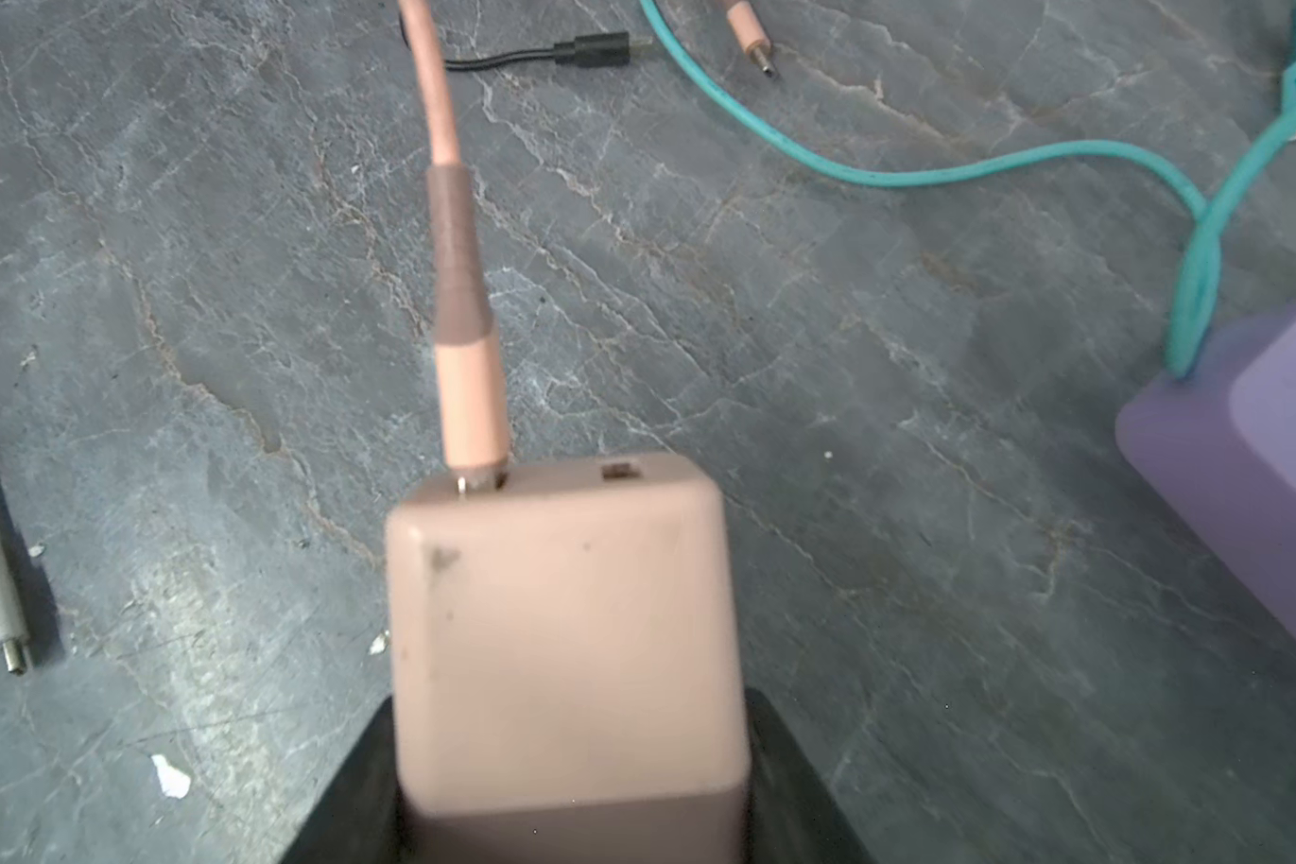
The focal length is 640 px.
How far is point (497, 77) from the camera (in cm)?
19.7
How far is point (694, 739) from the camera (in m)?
0.070
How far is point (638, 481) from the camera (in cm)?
7.4
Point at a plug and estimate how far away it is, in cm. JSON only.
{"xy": [574, 768], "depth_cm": 7.0}
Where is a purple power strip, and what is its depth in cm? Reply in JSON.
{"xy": [1280, 492], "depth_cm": 13.4}
